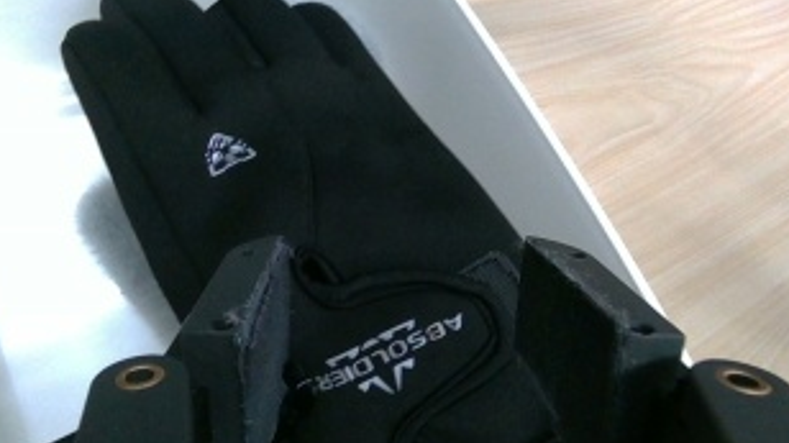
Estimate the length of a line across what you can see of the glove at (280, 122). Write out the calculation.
Real size ≈ 9.3 cm
Opposite edges: (119, 189), (384, 79)
Size in pixels = √((384 - 119)² + (189 - 79)²) = 287 px
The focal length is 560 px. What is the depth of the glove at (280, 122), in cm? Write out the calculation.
Depth = focal length · real size / size in pixels = 560 · 9.3 / 287 = 18.1 cm
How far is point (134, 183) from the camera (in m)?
0.161
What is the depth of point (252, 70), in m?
0.180
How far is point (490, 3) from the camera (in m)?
0.359
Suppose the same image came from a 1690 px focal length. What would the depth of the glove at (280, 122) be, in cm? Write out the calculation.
Depth = focal length · real size / size in pixels = 1690 · 9.3 / 287 = 54.8 cm
